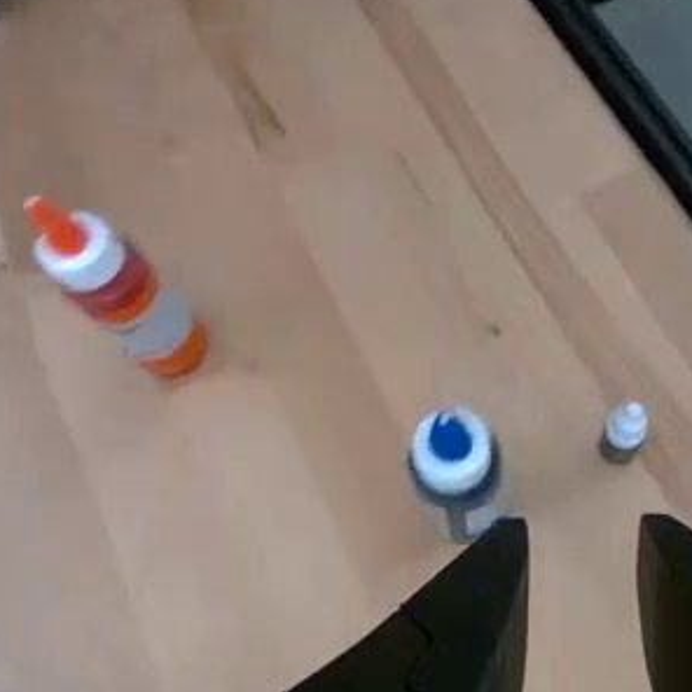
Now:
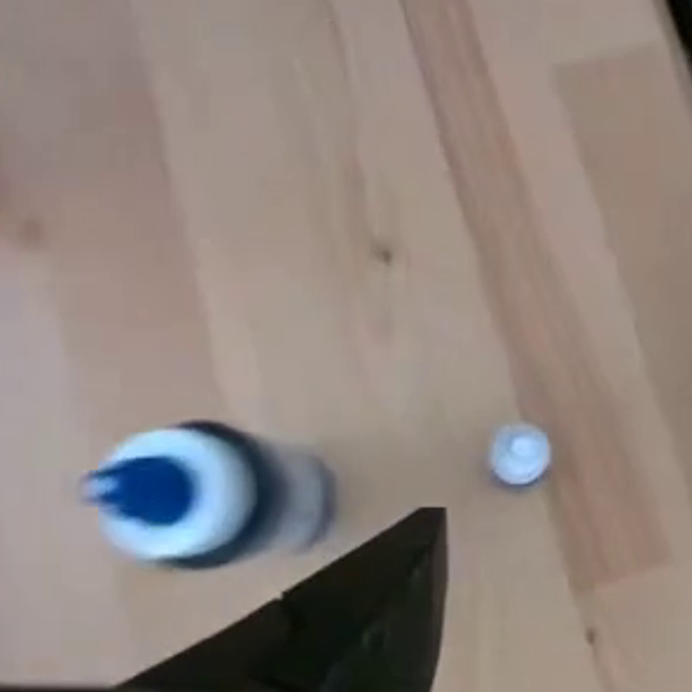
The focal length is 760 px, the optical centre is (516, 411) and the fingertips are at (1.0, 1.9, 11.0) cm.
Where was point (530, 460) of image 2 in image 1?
[638, 421]
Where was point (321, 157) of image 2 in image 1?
[436, 278]
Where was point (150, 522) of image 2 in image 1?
[445, 458]
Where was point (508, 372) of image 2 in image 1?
[596, 387]
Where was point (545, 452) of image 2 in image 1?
[645, 414]
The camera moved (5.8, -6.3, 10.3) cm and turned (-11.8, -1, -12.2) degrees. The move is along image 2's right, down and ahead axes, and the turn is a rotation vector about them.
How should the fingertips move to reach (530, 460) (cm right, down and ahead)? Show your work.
Same point in image 1: (638, 421)
Lens distortion: small
Corrected for the turn = (638, 421) rotated by (11.8, 1, 12.2) degrees = (665, 291)
Disparity in y = 291 - 460 = -169 px
Pixels from centre = 291 - 411 = -120 px
Depth = (focal length * move down - pixels from centre * move ahead) / disparity = (760 * (-6.3) - (-120) * 10.3) / (-169) = (-4788 - (-1236)) / (-169) = -3552 / (-169) = 21.0 cm
Right of the camera = (x - centre x) * depth / focal length = (530 - 516) * 21.0 / 760 = 0.4 cm
Down from the camera = (y - centre y) * depth / focal length = (460 - 411) * 21.0 / 760 = 1.4 cm
From the fingertips = (right, down, depth) - fingertips = (0.4, 1.4, 21.0) - (1.0, 1.9, 11.0) = (-0.6, -0.5, 10.0) cm
Between the fingers? no
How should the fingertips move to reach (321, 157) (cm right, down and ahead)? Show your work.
Same point in image 1: (436, 278)
Lens distortion: small
Corrected for the turn = (436, 278) rotated by (11.8, 1, 12.2) degrees = (494, 96)
Disparity in x = 494 - 321 = 173 px
Pixels from centre = 494 - 516 = -22 px
Depth = (focal length * move right - pixels from centre * move ahead) / disparity = (760 * 5.8 - (-22) * 10.3) / 173 = (4408 - (-226.6)) / 173 = 4634.6 / 173 = 26.8 cm
Right of the camera = (x - centre x) * depth / focal length = (321 - 516) * 26.8 / 760 = -6.9 cm
Down from the camera = (y - centre y) * depth / focal length = (157 - 411) * 26.8 / 760 = -9.0 cm
From the fingertips = (right, down, depth) - fingertips = (-6.9, -9.0, 26.8) - (1.0, 1.9, 11.0) = (-7.9, -10.9, 15.8) cm
Between the fingers? no
